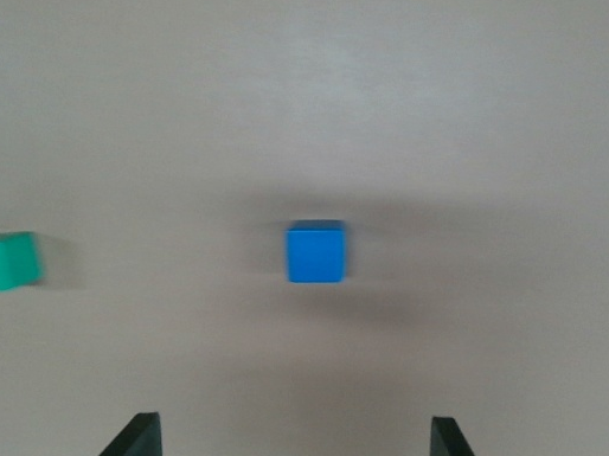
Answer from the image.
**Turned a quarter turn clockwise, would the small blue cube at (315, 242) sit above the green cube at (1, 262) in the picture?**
no

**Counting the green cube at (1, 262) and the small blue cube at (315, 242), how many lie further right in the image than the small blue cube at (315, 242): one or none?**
none

